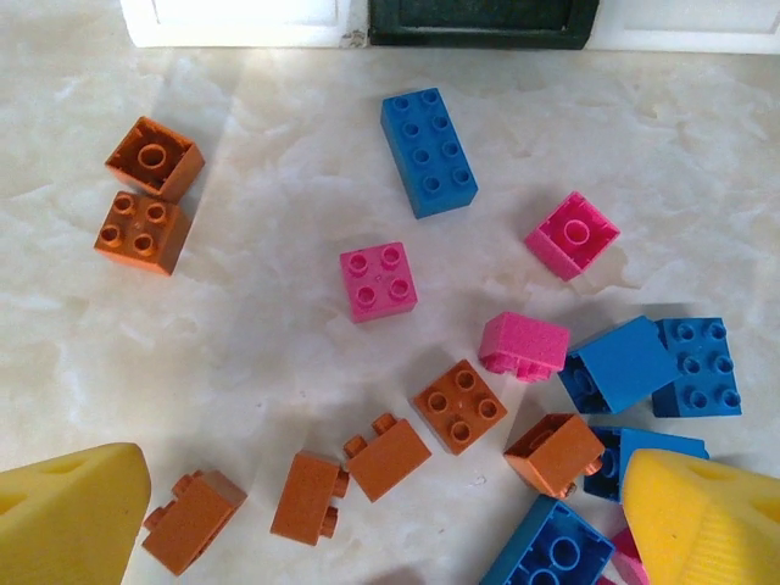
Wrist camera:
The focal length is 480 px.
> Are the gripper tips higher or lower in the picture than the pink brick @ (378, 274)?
Lower.
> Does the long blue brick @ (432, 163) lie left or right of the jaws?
right
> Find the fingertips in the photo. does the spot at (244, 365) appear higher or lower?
Higher.
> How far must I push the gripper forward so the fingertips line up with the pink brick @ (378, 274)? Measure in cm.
14.2
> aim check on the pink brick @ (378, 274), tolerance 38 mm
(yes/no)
Yes.
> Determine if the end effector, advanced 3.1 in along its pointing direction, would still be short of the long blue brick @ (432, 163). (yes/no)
Yes.
